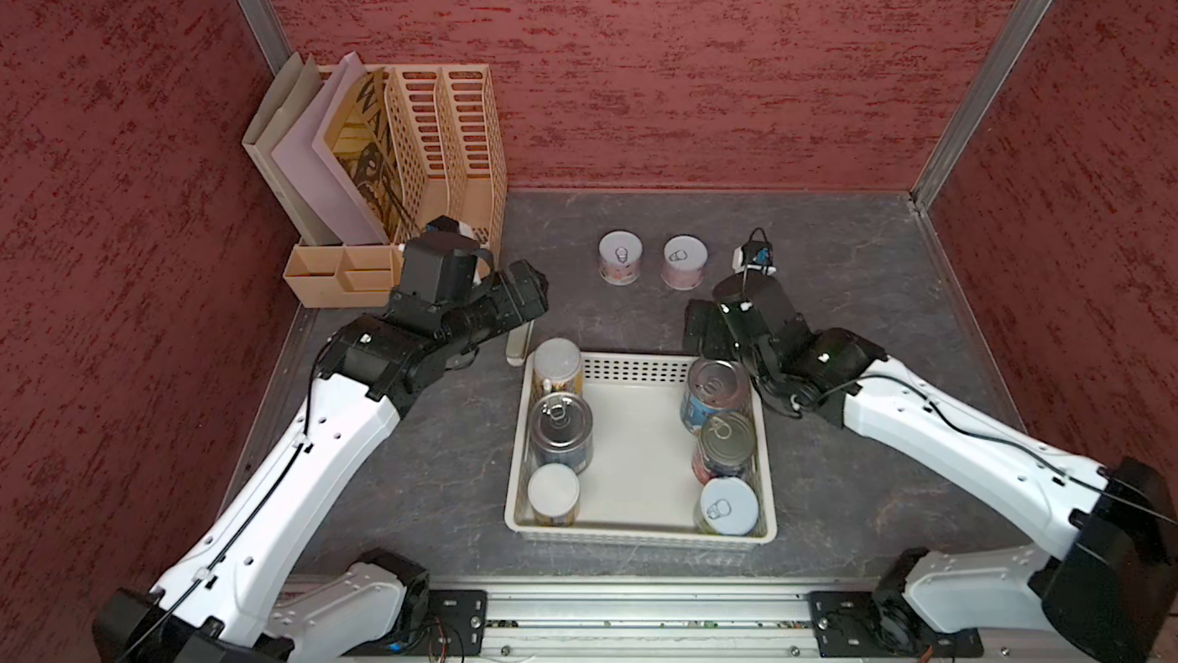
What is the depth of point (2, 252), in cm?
56.3
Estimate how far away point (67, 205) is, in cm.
63.0
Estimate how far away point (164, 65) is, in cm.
76.9
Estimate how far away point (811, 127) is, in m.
1.144
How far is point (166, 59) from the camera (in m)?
0.772
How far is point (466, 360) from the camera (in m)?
0.991
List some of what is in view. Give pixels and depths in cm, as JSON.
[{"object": "dark navy red can", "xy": [727, 446], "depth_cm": 80.1}, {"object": "yellow can with white lid", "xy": [557, 362], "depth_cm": 83.2}, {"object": "small yellow white-lid can", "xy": [553, 491], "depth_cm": 78.9}, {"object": "beige file folder", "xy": [307, 226], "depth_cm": 99.1}, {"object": "yellow black patterned magazine", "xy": [363, 135], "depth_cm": 101.5}, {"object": "pink file folder", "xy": [299, 156], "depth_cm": 89.5}]
